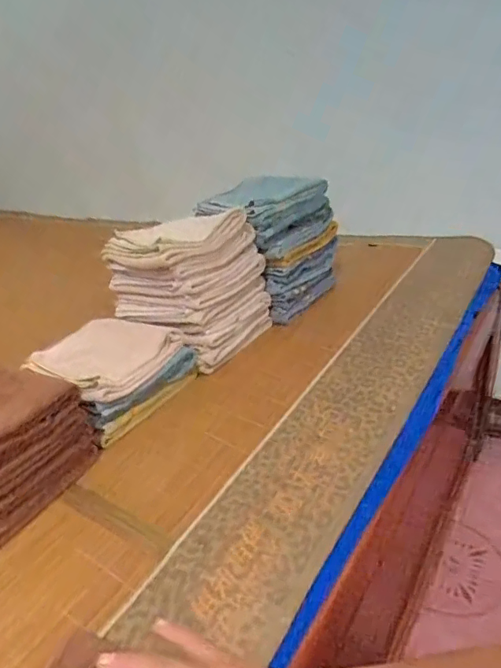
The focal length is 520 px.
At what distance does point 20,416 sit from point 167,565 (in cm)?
21.0

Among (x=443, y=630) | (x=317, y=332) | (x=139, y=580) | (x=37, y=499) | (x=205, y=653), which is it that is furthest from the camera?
(x=317, y=332)

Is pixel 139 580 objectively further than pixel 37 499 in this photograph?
No

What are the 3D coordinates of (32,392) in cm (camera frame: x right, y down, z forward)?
(-23.5, 6.3, 56.2)

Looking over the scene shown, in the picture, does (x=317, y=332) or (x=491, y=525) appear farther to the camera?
(x=317, y=332)

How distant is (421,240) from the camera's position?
1065 mm

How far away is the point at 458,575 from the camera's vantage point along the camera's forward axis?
3.061 feet

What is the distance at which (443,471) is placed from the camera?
1.096 meters

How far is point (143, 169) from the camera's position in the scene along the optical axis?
1.262 meters

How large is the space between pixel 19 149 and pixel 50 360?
1281 millimetres

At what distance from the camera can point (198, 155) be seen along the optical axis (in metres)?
1.030

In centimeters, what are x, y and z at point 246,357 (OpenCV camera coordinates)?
(-0.6, 3.4, 77.4)

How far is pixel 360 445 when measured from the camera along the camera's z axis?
0.599 m

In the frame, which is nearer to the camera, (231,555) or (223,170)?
(231,555)

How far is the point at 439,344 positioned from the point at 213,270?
348 mm

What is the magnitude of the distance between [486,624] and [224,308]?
69.3cm

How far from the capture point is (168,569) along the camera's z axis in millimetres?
480

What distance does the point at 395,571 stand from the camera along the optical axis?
36.22 inches

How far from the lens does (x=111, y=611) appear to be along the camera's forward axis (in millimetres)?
448

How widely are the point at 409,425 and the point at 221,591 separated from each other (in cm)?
29.5

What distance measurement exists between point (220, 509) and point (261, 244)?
16.35 inches

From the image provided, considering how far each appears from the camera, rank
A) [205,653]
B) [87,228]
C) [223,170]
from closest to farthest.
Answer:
[205,653]
[223,170]
[87,228]

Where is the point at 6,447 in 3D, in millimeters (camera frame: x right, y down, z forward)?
(-236, 110, 505)
